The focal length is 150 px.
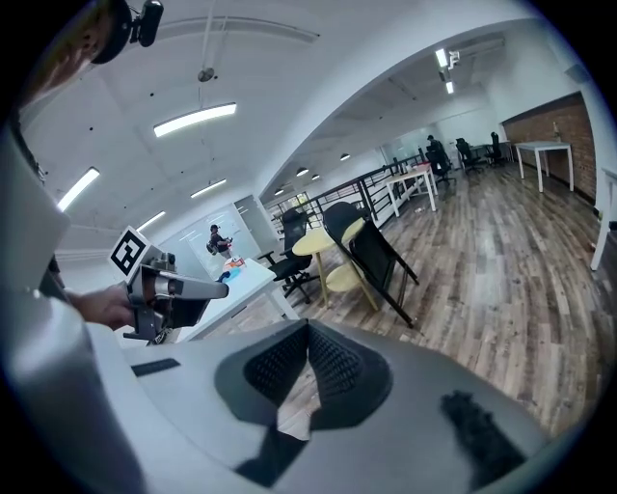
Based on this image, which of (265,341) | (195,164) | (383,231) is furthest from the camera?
(195,164)

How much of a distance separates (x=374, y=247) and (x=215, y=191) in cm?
568.2

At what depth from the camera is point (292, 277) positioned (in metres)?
1.82

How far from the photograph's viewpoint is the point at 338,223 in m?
0.90

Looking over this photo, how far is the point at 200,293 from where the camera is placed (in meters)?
0.18

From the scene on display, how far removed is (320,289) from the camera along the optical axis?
172.8 centimetres

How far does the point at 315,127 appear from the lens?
2197 millimetres

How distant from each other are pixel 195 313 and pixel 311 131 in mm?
3094

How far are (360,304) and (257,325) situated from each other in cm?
127.6

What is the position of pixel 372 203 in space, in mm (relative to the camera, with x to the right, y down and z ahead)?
(1117, -806, 2549)

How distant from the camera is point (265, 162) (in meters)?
4.06

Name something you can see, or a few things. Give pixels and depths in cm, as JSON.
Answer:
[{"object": "chair", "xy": [379, 256], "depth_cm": 99.4}]

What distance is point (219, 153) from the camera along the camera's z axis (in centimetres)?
359.0

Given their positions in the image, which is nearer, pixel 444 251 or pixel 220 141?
pixel 444 251

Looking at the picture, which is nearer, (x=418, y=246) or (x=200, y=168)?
(x=418, y=246)

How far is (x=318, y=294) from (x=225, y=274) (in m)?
1.04

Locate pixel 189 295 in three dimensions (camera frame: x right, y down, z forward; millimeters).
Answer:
(-179, 72, 168)

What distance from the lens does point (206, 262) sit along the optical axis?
4.66 m
